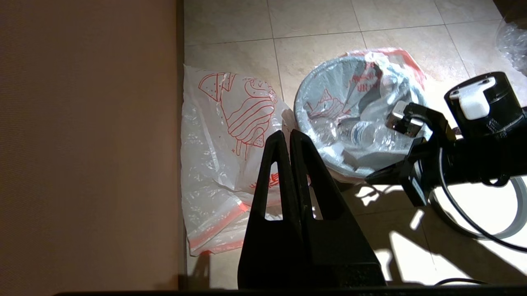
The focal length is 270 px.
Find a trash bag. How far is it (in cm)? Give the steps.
Location: (235, 112)
Edge pixels: (230, 249), (240, 75)
Apparent size = sqrt((240 - 230)**2 + (249 - 75)**2) = 174 px
Real size ~ 41.7 cm
Depth = focal length * real size / apparent size = 270 * 41.7 / 174 = 64.7 cm
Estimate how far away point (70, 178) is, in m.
0.232
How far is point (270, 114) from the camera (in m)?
0.584
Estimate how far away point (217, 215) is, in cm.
60.7
